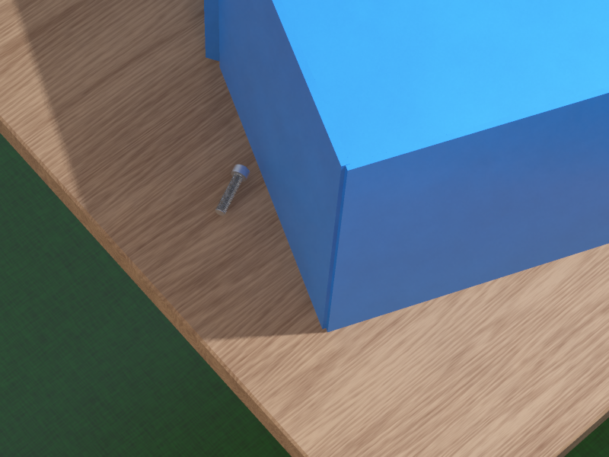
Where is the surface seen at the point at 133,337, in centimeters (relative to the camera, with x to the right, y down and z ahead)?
(-18.9, 12.1, 183.6)

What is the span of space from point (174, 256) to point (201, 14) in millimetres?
208

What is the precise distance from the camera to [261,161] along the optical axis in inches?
47.42

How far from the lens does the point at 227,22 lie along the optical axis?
1.17 metres

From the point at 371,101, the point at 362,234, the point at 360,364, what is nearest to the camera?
the point at 371,101

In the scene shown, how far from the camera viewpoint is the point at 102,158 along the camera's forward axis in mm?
1220

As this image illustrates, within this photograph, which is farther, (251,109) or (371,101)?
(251,109)

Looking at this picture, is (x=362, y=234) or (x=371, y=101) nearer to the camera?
(x=371, y=101)

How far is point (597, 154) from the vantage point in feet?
3.47

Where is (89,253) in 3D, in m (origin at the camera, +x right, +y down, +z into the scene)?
(-0.243, 0.028, 1.880)

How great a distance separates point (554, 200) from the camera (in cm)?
109.9

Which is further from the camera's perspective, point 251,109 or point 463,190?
point 251,109

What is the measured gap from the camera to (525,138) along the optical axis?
1.00 meters

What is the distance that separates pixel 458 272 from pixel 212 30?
0.26m

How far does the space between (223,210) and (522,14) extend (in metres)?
0.29

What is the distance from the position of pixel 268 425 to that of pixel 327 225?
0.18 m

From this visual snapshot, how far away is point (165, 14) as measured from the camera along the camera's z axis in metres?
1.28

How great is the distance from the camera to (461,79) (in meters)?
0.98

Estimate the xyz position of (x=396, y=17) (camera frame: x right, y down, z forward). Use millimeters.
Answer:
(56, -127, 1003)

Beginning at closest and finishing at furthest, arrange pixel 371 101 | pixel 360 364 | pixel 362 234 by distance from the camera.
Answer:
pixel 371 101 → pixel 362 234 → pixel 360 364

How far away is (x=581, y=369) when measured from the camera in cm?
115.9

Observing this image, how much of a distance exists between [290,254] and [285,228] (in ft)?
0.06

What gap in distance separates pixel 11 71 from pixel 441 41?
39.6cm
